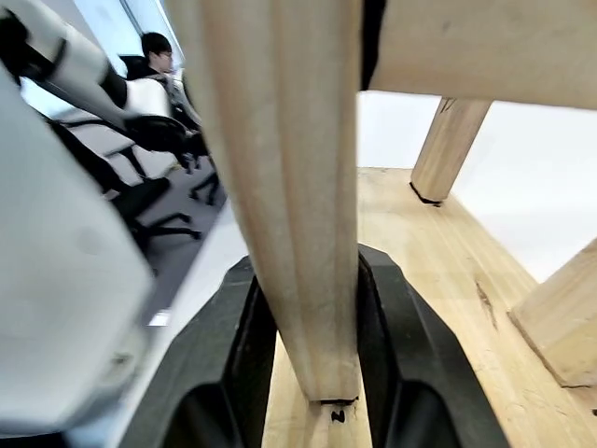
Q: how far away is the spot at (421, 177) from the spot at (489, 391)
In millimetres, please.
A: 196 mm.
Q: how far away is the spot at (465, 92) from the spot at (415, 191)
In millimetres, please.
A: 257 mm.
Q: how far away is the spot at (355, 429) from the spot at (426, 223)
In millimetres, please.
A: 169 mm.
Q: Report the depth value at the spot at (421, 177). In millimetres, please.
A: 275 mm.
Q: Quick one: depth of the spot at (426, 223) (millimetres)?
A: 232 mm.
Q: distance camera the spot at (227, 276)
In millimetres, please.
A: 72 mm.
Q: distance from camera to the spot at (465, 92) (millimetres)?
A: 51 mm.
